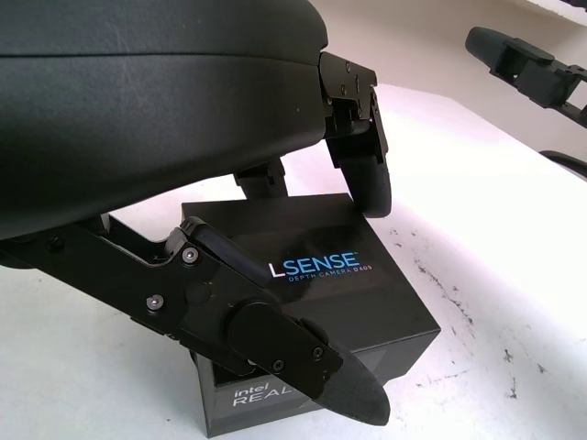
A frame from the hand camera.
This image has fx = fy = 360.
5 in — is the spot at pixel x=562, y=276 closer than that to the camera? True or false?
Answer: false
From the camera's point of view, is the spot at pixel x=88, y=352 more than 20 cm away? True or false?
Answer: false
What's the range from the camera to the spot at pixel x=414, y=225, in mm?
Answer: roughly 290 mm
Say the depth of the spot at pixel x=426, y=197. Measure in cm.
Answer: roughly 33.6 cm
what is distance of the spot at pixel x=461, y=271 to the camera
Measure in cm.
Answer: roughly 26.2 cm
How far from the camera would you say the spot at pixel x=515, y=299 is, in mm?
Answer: roughly 257 mm
